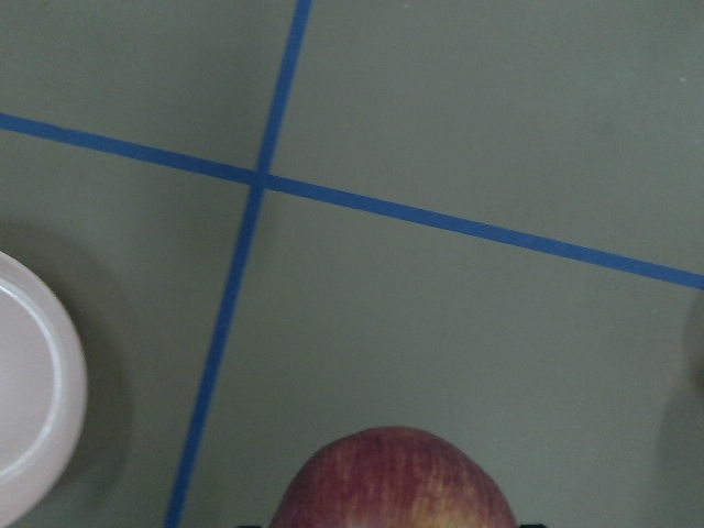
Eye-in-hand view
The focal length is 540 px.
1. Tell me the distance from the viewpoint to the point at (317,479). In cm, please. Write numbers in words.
Fifteen centimetres
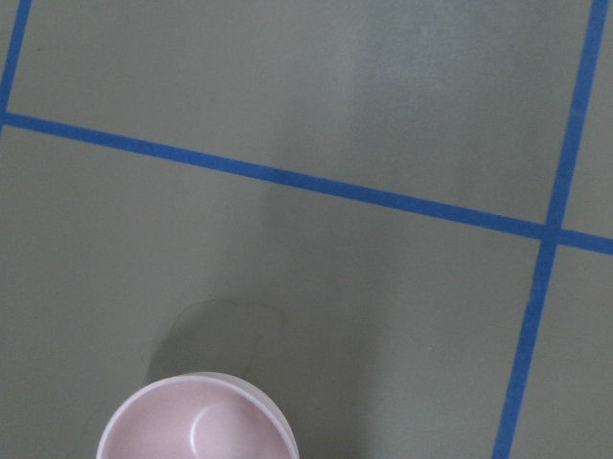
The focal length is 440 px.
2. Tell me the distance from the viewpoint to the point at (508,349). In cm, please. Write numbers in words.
Twenty-eight centimetres
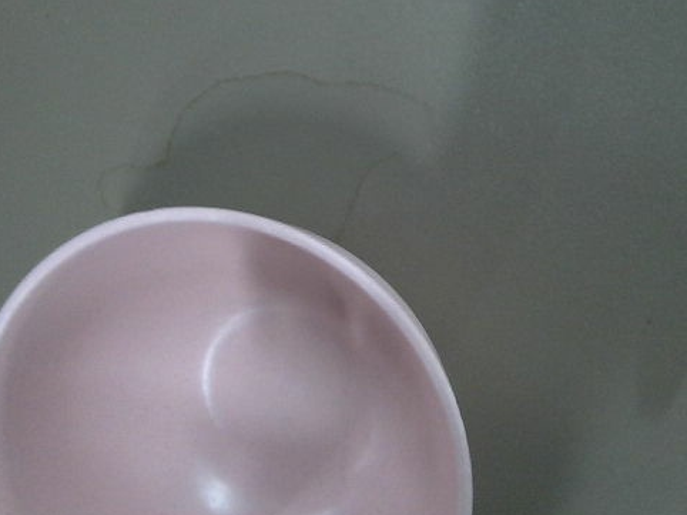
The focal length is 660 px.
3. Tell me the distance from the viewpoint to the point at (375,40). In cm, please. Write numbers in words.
Nineteen centimetres
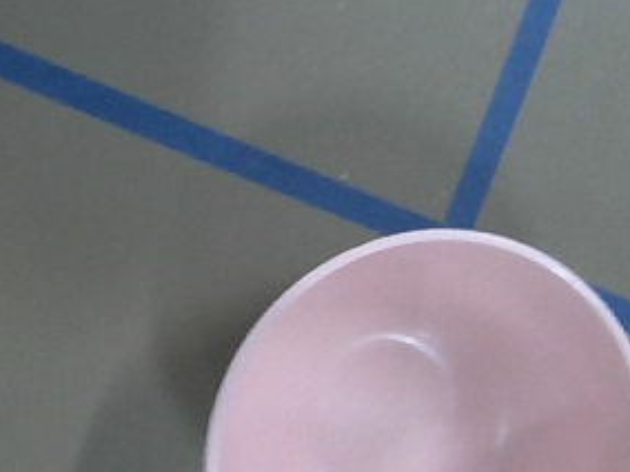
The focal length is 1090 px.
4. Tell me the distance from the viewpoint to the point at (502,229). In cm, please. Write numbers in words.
Thirty-four centimetres
